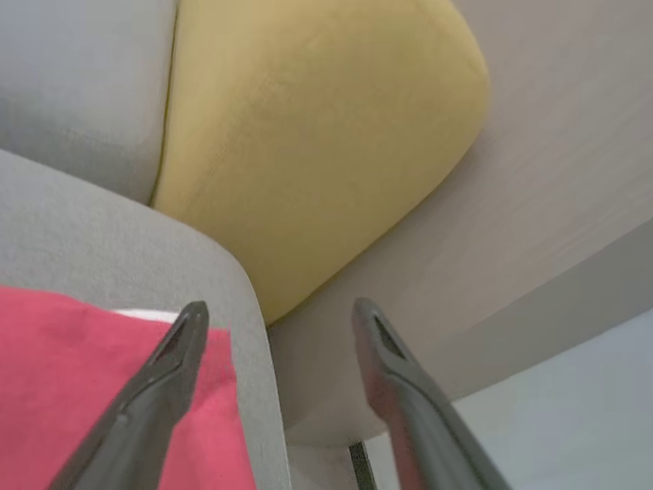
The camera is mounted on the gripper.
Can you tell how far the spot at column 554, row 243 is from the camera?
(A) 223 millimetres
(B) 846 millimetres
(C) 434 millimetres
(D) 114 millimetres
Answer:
(C)
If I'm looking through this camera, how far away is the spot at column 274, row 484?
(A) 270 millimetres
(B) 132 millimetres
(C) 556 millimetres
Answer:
(A)
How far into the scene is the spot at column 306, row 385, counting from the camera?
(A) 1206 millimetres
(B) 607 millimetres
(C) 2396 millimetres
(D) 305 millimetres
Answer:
(B)
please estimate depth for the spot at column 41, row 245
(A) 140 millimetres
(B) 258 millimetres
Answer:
(B)
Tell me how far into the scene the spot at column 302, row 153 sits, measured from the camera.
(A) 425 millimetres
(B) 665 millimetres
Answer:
(A)
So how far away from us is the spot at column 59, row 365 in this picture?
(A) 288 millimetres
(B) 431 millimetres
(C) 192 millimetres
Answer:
(C)
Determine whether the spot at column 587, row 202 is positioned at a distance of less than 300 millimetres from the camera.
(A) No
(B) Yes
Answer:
(A)
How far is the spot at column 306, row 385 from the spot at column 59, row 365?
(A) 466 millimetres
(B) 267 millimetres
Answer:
(A)
